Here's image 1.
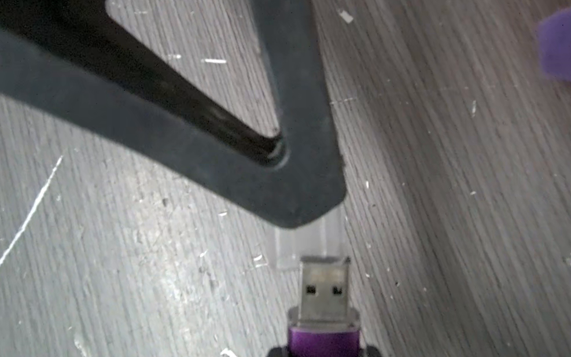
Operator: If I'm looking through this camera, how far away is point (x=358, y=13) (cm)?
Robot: 15.2
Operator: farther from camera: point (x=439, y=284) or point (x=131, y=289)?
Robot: point (x=131, y=289)
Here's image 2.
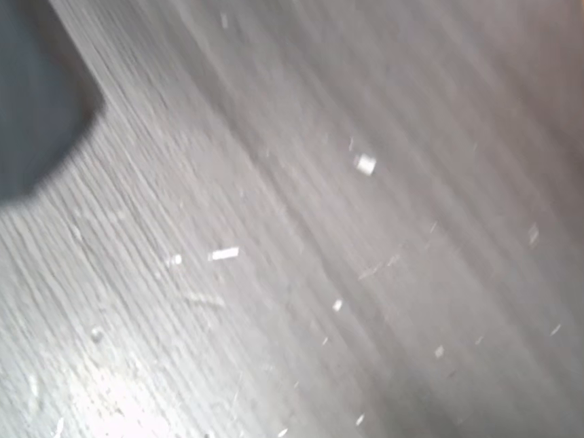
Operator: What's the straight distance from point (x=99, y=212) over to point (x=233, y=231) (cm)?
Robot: 4.8
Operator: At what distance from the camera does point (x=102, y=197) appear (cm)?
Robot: 16.8
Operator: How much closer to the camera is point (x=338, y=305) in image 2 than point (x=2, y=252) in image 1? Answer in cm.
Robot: 2.7
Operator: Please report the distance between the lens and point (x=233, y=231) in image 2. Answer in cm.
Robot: 16.0
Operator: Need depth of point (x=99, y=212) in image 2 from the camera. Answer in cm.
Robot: 16.7
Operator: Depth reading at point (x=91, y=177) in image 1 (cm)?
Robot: 17.2
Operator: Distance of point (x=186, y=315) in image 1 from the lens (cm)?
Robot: 15.9
